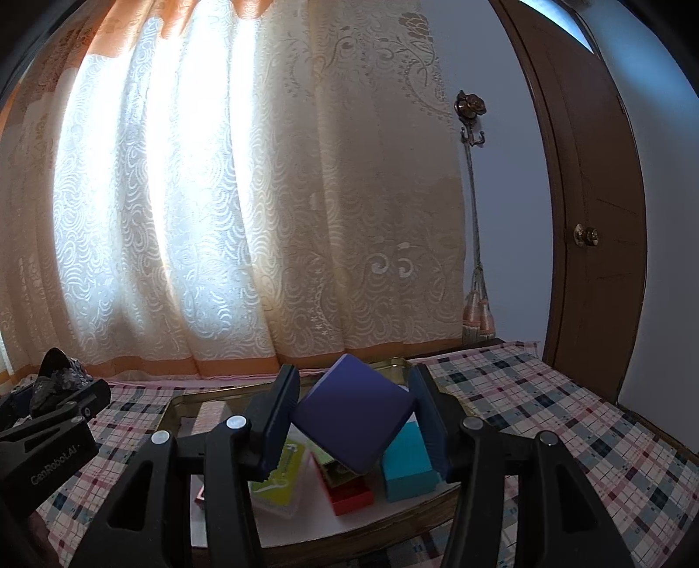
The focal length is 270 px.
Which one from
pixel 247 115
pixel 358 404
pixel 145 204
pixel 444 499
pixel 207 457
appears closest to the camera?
pixel 207 457

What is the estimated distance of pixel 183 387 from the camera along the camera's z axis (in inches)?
13.66

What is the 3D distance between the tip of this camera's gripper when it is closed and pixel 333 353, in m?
0.287

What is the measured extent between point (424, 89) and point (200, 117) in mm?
336

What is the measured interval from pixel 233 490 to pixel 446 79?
0.641 meters

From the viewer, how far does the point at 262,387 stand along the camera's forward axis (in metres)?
0.282

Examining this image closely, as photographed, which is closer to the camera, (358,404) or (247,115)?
(358,404)

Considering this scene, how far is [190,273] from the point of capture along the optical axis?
0.334 meters

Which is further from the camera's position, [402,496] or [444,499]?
[402,496]

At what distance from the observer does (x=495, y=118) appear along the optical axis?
16.57 inches

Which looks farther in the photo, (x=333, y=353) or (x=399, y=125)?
(x=333, y=353)

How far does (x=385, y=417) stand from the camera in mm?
93

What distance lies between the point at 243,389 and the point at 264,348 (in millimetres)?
116

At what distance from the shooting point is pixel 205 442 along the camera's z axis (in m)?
0.061

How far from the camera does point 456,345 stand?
455 mm

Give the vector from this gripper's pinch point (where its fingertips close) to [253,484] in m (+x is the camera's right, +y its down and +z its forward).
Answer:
(-0.073, 0.096, 0.022)

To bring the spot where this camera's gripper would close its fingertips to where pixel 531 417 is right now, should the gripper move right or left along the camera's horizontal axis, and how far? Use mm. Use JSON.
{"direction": "right", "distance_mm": 208}

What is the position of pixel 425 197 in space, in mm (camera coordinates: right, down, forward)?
(106, -151, 360)

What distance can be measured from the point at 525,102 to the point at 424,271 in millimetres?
562

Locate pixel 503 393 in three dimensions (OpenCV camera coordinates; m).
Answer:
(0.198, 0.122, 0.297)

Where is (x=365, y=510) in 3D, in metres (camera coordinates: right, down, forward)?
(0.010, 0.162, 0.160)

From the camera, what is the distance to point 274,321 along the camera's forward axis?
390 millimetres

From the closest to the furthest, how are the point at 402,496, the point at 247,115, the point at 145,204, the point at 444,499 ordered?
the point at 444,499 → the point at 402,496 → the point at 145,204 → the point at 247,115

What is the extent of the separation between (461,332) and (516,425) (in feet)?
0.790

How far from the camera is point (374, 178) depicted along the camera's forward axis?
337mm

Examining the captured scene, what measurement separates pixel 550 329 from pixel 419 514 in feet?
2.190

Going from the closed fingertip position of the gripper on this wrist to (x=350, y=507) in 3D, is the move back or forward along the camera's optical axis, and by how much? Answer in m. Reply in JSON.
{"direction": "forward", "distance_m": 0.028}
